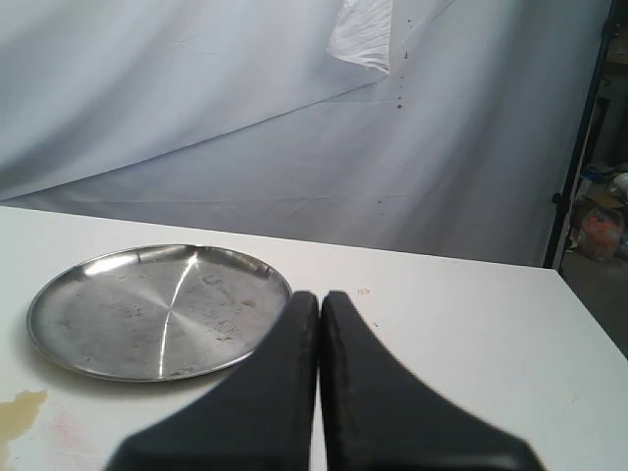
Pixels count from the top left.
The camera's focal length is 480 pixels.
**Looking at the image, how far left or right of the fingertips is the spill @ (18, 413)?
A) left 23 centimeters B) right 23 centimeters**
A)

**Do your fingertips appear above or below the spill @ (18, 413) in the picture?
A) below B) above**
B)

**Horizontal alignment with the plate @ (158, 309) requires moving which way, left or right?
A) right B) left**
B)

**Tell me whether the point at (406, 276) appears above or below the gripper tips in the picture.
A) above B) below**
A)

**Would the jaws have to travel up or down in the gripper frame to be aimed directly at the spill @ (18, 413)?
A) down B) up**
A)

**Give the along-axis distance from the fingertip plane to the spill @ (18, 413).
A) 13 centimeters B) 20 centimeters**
B)

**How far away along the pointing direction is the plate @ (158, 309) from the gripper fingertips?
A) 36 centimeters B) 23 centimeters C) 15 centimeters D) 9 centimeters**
A)

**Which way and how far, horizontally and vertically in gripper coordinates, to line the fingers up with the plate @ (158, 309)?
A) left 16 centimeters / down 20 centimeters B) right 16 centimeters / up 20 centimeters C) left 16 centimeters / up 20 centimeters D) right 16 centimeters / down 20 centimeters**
A)

